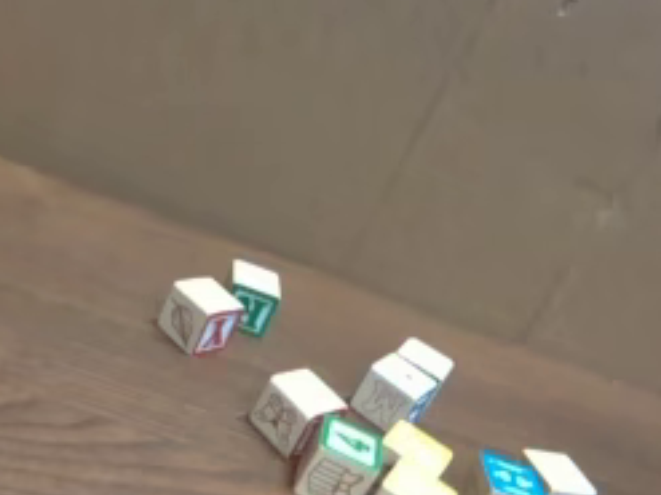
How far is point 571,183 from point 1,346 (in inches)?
16.52

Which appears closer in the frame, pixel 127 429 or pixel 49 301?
pixel 127 429

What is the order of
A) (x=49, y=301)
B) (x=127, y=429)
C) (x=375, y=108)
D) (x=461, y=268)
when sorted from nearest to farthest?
(x=127, y=429), (x=49, y=301), (x=375, y=108), (x=461, y=268)

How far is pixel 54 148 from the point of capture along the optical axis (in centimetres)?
61.3

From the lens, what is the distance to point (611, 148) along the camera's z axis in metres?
0.647

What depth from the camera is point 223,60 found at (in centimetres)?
59.9

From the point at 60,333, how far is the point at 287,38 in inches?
10.60

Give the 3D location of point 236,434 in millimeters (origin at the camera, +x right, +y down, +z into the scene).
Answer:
(-46, 92, 425)

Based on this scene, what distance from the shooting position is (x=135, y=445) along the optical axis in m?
0.380

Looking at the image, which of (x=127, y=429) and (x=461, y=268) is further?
(x=461, y=268)

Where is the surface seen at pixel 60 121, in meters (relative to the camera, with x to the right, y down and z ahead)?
(-0.193, -0.091, 0.607)

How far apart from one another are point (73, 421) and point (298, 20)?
0.328 meters

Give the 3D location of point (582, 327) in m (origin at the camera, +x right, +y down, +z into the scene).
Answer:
(0.183, 0.062, 0.703)

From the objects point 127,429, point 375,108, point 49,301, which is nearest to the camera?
point 127,429

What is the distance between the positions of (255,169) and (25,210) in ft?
0.563

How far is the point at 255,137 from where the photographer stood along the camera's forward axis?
0.622 metres

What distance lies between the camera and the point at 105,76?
0.597 meters

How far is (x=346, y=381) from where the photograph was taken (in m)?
0.523

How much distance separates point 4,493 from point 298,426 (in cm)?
15.0

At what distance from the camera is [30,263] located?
48.0 cm

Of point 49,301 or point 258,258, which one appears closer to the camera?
point 49,301

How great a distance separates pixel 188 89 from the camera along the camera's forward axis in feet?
1.982

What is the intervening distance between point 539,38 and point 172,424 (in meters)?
0.362
